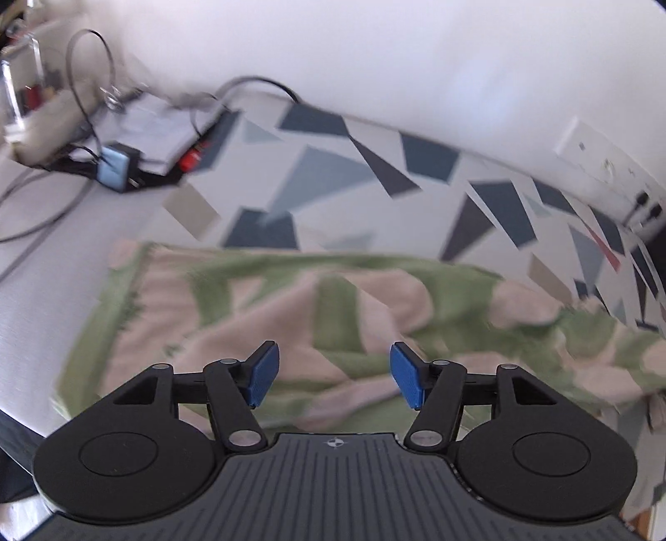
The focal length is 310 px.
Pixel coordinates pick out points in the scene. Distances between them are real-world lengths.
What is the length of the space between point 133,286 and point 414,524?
261 millimetres

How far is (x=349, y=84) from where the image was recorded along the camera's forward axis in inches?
16.62

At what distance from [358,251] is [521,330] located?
0.643 feet

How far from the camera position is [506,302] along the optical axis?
0.925 feet

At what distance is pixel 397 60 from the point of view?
0.377m

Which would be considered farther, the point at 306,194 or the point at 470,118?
the point at 470,118

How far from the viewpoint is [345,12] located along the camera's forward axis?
323 mm

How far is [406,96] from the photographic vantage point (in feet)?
1.391

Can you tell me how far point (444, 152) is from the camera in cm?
45.1

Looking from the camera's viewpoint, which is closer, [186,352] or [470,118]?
[186,352]

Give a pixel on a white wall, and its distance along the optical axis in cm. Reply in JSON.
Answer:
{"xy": [374, 49], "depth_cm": 36.8}

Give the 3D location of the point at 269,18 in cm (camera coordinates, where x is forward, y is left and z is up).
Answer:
(33.6, 9.4, 37.9)

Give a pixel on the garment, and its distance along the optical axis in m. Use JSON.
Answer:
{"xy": [291, 299], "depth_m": 0.235}

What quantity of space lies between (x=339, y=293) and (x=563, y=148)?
52.1 cm

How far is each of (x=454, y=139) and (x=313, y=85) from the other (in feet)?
0.825

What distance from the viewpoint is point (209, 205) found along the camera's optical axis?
0.319 metres

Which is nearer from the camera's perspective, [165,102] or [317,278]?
[317,278]

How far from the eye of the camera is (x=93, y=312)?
0.653 ft

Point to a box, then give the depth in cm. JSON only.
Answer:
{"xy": [158, 128], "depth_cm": 38.5}

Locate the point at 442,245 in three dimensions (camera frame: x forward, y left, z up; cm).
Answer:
(33.5, -12.3, 3.3)
